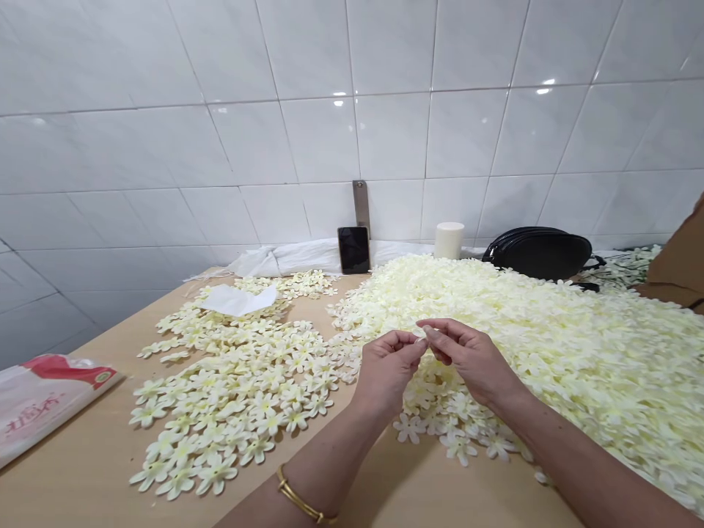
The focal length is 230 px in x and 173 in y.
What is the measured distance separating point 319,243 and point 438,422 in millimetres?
521

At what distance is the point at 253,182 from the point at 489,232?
2.042ft

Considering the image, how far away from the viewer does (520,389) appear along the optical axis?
18.8cm

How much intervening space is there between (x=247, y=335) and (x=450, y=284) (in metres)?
0.354

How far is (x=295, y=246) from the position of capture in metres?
0.635

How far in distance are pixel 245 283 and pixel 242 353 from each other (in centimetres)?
26.4

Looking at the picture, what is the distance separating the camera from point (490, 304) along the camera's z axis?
32.2 centimetres

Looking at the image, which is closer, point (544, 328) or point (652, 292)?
point (544, 328)

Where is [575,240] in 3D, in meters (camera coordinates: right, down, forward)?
(0.486, -0.069, 0.452)

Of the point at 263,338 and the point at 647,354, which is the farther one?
the point at 263,338

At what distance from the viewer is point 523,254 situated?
18.20 inches

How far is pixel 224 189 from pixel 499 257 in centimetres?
68.3

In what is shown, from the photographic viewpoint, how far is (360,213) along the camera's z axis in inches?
23.45

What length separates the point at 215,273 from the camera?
66.9 centimetres

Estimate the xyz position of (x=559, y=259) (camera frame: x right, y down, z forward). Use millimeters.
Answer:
(461, -14, 465)

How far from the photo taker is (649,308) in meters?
0.342

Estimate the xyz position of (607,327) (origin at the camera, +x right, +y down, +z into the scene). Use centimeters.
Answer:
(33.0, 11.0, 26.3)

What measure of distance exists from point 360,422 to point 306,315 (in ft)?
0.962

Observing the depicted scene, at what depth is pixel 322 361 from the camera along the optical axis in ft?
1.117

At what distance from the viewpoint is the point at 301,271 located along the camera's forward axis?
62.4 centimetres
